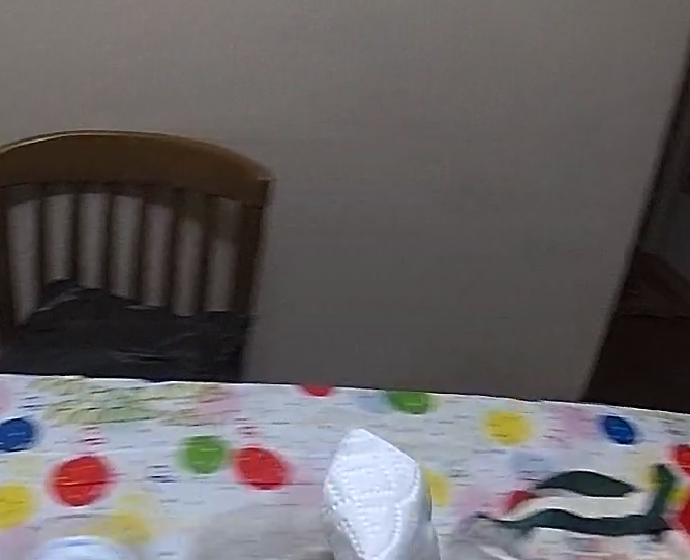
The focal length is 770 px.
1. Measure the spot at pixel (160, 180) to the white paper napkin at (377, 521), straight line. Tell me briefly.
About 1.074m.
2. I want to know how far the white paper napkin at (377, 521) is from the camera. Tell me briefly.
Its depth is about 0.137m.
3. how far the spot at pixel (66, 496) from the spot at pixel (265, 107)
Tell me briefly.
The distance is about 0.829m.
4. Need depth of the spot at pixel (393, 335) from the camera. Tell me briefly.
Roughly 1.430m.
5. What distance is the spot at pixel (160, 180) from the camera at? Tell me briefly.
Approximately 1.153m.
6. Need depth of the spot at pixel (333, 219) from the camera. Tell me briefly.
1.304m or so.
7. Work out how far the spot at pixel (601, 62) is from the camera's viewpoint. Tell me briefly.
Close to 1.266m.
